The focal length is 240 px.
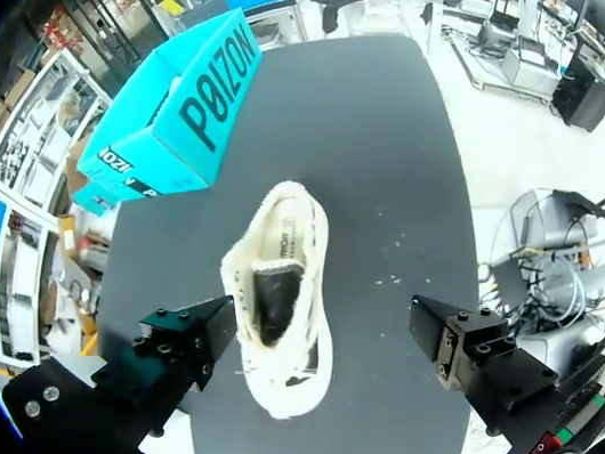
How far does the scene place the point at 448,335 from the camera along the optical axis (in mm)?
67

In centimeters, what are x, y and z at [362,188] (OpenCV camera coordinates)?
(7.8, -5.0, 30.6)

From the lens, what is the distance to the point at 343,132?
346mm

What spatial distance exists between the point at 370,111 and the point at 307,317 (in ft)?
1.058

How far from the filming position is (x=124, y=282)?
14.68 inches

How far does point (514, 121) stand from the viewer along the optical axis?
38.18 inches

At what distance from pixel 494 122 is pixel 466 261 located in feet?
4.586

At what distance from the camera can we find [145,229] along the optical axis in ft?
1.301

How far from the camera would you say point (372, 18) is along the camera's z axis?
160.8 cm

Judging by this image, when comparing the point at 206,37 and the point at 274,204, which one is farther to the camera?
the point at 206,37

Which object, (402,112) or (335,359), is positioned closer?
(335,359)

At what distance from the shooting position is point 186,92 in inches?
11.11

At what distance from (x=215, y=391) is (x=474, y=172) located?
4.277 ft

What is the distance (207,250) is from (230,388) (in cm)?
20.2

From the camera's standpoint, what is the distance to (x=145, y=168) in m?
0.317

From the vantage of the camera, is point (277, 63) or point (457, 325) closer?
point (457, 325)

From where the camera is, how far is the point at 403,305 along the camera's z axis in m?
0.246

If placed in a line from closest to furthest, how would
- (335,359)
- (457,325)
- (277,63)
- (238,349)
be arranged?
(457,325), (335,359), (238,349), (277,63)

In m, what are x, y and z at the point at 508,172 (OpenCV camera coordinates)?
(1.078, -0.277, 0.903)

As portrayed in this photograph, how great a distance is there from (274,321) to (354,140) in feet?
0.881

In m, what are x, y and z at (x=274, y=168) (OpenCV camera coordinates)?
(-0.043, -0.088, 0.355)

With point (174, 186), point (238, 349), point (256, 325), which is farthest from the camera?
point (174, 186)

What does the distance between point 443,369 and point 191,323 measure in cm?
9.2
